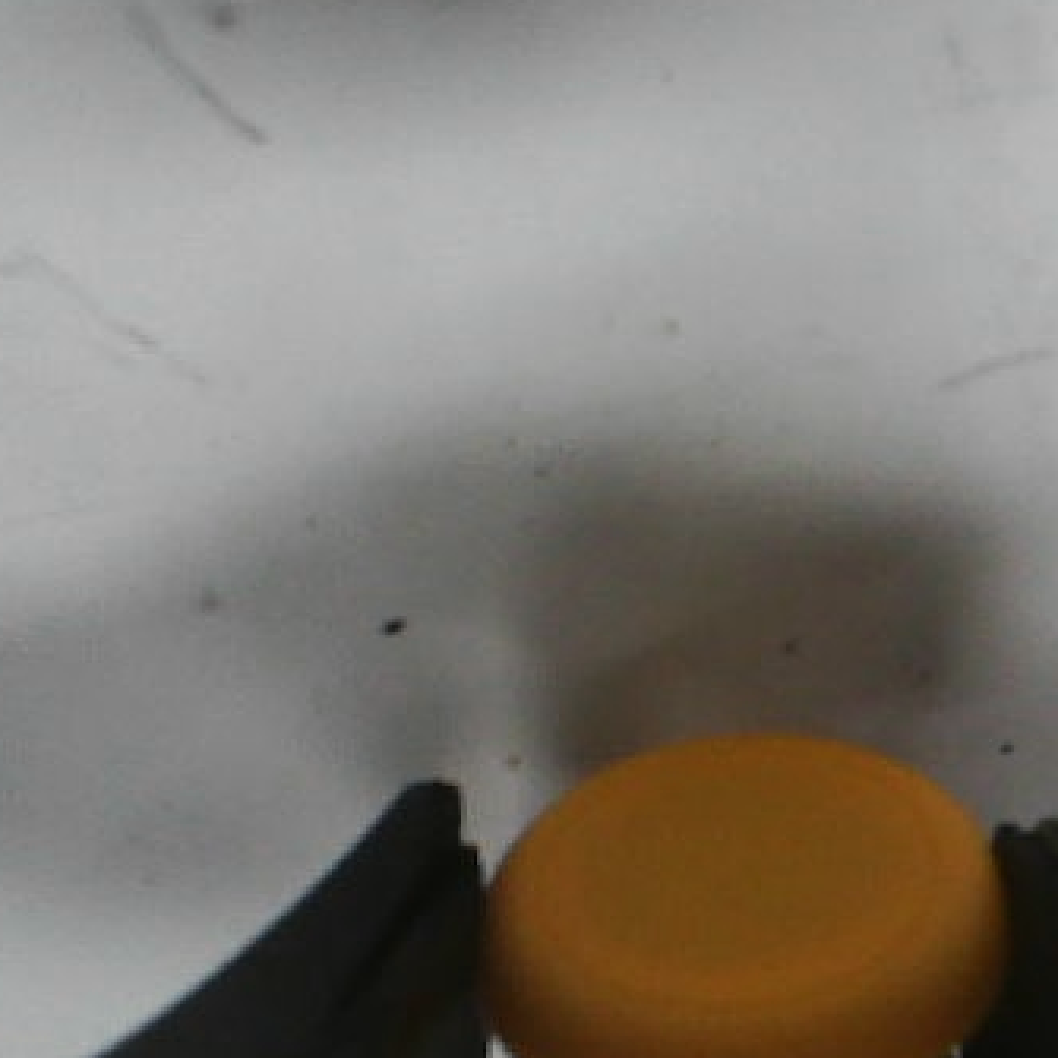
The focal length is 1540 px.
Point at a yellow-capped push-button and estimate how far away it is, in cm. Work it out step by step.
Pixel: (750, 930)
Endpoints: (487, 937), (1005, 937)
Span in the image = 1005 - 487 = 518 px
True span ≈ 3.6 cm
Distance = focal length · true span / span in the image = 1540 · 3.6 / 518 = 10.7 cm
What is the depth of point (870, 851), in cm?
11.1
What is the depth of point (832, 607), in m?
0.133
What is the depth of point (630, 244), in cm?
11.9
